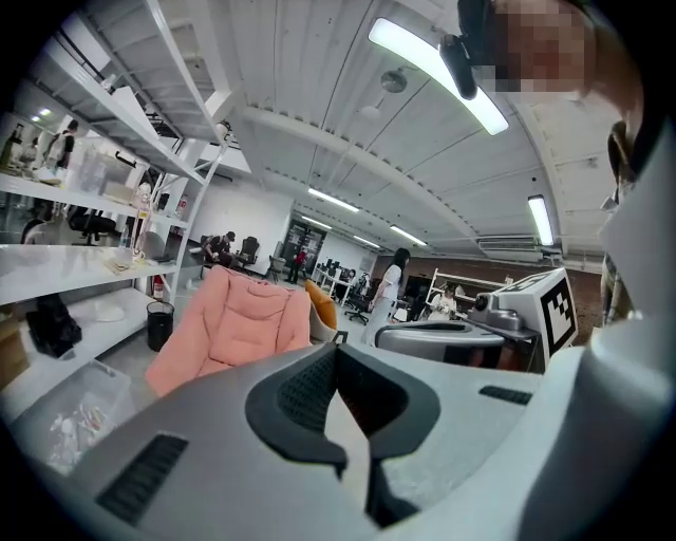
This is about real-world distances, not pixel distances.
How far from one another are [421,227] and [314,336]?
4.098m

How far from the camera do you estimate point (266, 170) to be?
3570mm

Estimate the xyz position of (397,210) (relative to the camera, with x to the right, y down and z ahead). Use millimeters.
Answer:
(1486, -1401, 3643)

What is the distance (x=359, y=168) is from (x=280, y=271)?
11.693 ft

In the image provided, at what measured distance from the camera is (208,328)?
2.125ft

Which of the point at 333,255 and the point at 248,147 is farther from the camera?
the point at 333,255

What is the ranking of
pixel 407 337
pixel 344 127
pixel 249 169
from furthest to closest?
pixel 249 169 > pixel 344 127 > pixel 407 337

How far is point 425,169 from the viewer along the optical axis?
1.983 meters

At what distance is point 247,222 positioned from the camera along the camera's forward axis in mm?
4421

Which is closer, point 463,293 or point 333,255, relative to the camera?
point 463,293

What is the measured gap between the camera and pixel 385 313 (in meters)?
2.025

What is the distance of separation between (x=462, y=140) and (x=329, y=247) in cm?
411.7

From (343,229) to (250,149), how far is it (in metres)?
3.296

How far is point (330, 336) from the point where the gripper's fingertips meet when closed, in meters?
1.171

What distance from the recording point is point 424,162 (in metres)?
1.852

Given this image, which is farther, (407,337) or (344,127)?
(344,127)

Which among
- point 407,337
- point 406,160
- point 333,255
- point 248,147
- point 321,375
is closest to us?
point 321,375

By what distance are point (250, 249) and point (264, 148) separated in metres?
2.843

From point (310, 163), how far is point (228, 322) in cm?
320.5

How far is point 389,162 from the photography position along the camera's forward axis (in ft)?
7.042

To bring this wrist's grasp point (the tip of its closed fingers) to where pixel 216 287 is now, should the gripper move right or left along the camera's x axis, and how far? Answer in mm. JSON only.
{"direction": "left", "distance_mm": 663}

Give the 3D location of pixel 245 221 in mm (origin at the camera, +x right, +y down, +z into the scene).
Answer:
(-2802, -1429, 4399)

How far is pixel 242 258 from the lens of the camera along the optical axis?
13.544ft

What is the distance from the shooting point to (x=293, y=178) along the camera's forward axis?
12.205 ft

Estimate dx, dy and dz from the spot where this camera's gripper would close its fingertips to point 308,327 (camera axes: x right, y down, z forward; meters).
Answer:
(-0.169, 0.287, 0.766)

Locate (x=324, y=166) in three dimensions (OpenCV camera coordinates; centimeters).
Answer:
(-24.0, -200.4, 282.8)

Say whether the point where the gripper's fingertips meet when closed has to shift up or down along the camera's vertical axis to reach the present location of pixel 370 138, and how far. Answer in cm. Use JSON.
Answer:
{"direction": "up", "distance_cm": 182.1}
